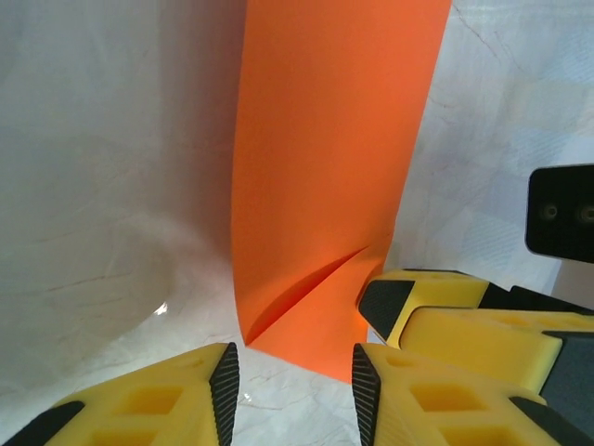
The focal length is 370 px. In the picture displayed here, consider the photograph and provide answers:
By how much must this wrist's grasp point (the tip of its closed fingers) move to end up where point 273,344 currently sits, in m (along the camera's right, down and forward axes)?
(-0.007, 0.008, 0.039)

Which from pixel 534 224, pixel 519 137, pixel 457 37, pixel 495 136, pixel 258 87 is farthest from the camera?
pixel 519 137

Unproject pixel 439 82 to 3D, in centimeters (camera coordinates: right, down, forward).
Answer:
(6.0, -5.7, 14.6)

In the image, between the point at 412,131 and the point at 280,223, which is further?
the point at 412,131

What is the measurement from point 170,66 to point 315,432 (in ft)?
0.617

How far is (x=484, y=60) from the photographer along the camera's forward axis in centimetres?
16.5

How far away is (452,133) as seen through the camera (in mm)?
170

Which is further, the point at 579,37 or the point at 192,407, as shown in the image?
the point at 579,37

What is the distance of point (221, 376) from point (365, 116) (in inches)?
3.52

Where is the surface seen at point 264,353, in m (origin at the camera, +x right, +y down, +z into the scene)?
(-0.010, 0.048, 0.135)

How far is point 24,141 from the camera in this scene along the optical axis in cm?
6.4

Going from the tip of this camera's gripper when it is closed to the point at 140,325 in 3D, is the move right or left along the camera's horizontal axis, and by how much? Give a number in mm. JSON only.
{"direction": "left", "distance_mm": 40}

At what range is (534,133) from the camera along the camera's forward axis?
9.87 inches

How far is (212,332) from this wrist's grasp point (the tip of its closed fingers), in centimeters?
3.2

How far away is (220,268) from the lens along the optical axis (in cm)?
10.5

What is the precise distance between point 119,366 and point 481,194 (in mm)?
216

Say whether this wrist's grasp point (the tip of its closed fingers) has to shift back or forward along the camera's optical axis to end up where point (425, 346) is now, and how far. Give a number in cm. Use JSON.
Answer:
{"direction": "forward", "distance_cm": 2.1}

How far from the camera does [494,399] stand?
6.3 centimetres

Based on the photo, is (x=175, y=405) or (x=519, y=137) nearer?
(x=175, y=405)

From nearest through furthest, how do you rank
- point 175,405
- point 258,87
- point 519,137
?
point 175,405 < point 258,87 < point 519,137

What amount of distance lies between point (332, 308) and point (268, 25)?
10.2 centimetres

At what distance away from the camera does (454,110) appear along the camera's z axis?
0.163m

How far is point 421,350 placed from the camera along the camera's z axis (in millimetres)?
114

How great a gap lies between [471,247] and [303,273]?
17.4 cm

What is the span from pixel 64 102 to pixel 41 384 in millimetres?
63

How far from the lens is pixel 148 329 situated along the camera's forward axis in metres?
0.096

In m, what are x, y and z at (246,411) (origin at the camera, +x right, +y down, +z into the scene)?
(-0.018, 0.073, 0.141)
